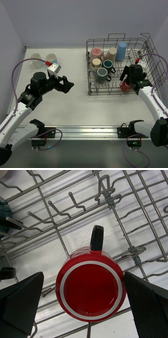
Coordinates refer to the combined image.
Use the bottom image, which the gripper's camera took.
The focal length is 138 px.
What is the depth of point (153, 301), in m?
0.082
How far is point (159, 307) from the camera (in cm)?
7.6
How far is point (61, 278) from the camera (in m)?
0.153
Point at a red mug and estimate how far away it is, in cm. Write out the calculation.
Position in the image: (90, 290)
Edges: (62, 308), (114, 260)
Span in the image = √((114 − 62)² + (308 − 260)²) = 71 px
Actual span ≈ 8.0 cm
Depth = focal length × actual span ÷ span in the image = 138 × 8.0 ÷ 71 = 15.5 cm
